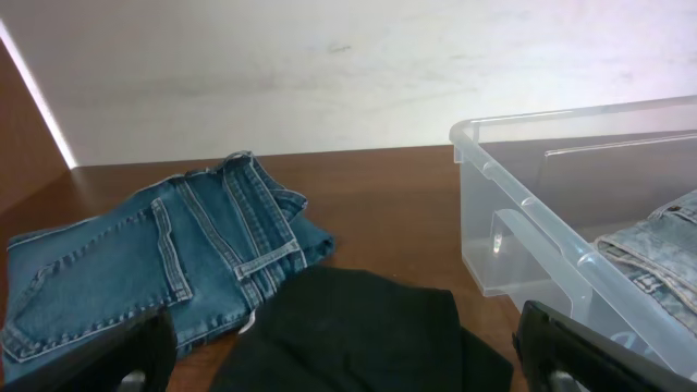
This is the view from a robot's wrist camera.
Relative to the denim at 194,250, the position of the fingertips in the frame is lower.
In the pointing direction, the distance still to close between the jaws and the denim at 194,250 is 20.5 centimetres.
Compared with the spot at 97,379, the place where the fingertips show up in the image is higher.
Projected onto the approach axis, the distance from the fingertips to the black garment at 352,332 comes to 11.2 centimetres.
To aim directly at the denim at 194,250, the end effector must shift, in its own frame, down.
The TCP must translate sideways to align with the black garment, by 0.2 centimetres right.
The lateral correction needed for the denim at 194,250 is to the left.
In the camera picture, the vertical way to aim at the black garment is down.
